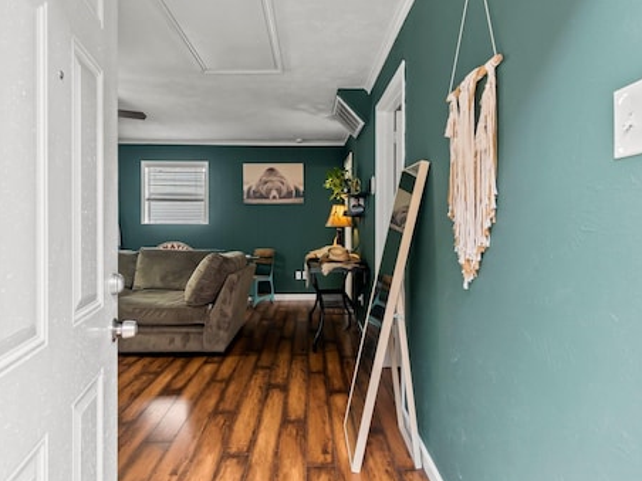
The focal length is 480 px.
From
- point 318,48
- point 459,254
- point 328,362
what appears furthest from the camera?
point 328,362

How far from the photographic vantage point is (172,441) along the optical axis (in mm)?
2451

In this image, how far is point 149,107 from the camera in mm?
4969

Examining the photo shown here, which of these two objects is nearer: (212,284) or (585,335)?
(585,335)

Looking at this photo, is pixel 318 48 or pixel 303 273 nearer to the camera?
pixel 318 48

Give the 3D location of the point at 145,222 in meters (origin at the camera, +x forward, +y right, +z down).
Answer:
(7.15, -2.59, -0.27)

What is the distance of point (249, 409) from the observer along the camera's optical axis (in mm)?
2892

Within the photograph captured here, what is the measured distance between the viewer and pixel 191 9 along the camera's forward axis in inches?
105

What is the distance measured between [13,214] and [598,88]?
1.03m

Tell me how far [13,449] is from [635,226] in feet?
3.41

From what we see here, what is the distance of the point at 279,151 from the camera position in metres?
7.12

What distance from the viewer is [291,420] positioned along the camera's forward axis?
107 inches

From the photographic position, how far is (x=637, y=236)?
801 mm

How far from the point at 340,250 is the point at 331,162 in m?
3.03

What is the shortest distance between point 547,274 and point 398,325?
1148 millimetres

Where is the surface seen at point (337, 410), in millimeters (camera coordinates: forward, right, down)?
(2863, 97, 1004)

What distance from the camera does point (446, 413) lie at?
1.92 m

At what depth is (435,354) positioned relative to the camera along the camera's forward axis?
2085 millimetres

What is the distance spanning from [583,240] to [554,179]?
0.17 m

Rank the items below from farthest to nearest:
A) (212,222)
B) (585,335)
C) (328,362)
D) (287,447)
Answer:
(212,222)
(328,362)
(287,447)
(585,335)

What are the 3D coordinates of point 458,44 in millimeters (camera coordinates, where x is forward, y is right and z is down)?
(1719, 493, -705)

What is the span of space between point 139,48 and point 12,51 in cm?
291
